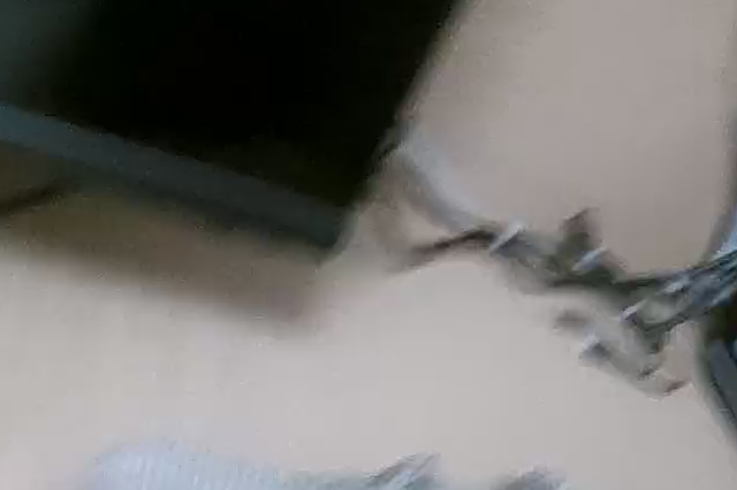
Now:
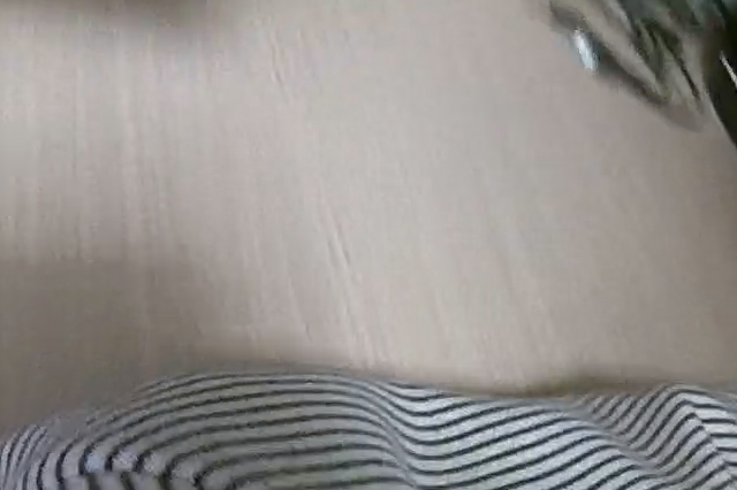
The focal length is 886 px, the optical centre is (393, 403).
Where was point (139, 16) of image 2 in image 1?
[267, 341]
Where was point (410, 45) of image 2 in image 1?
[452, 357]
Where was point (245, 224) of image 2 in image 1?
[335, 475]
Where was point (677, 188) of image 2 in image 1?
[662, 449]
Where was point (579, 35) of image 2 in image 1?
[588, 339]
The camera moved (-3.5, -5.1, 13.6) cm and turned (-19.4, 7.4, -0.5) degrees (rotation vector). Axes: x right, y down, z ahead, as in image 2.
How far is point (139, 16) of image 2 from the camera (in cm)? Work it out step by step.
Match in image 1: (267, 341)
Lens distortion: too large to triangulate
Depth by eye ≈ 25.2 cm
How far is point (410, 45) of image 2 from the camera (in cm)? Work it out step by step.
Match in image 1: (452, 357)
Lens distortion: too large to triangulate
Depth by eye ≈ 32.4 cm
